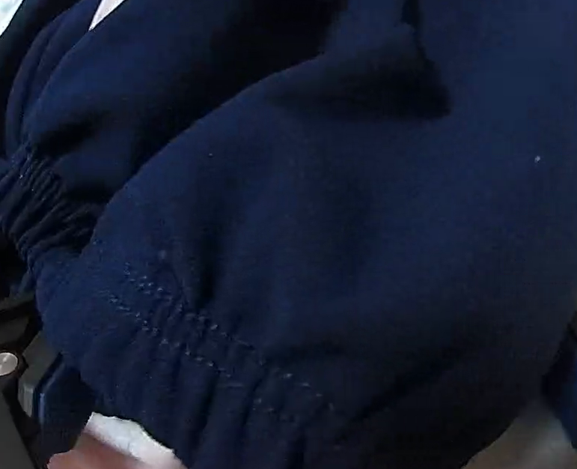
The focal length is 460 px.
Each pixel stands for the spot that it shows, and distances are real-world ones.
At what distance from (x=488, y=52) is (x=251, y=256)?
0.073m

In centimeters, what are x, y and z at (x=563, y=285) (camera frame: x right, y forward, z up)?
(5.0, 7.5, -1.2)

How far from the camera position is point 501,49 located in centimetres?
9.5

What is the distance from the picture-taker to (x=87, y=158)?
10.9cm

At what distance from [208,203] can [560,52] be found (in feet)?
0.282

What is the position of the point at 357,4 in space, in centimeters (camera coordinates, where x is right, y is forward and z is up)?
(1.8, 11.2, 6.2)

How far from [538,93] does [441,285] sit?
1.98 inches

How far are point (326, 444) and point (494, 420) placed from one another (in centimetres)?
3.1

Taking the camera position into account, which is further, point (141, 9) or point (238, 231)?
point (141, 9)

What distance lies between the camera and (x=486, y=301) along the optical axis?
7.3 cm

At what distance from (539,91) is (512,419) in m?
0.069

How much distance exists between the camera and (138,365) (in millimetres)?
77

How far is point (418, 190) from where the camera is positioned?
0.269 feet

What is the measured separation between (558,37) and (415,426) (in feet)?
0.303

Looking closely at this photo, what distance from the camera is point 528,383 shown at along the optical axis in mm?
74

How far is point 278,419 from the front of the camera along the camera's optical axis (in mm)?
71

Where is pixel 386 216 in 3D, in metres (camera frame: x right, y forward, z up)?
(0.017, 0.081, 0.003)

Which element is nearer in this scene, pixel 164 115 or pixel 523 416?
pixel 523 416

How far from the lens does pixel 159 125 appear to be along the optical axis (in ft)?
0.343

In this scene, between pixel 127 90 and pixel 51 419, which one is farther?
pixel 127 90

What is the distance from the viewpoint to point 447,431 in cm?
7.2
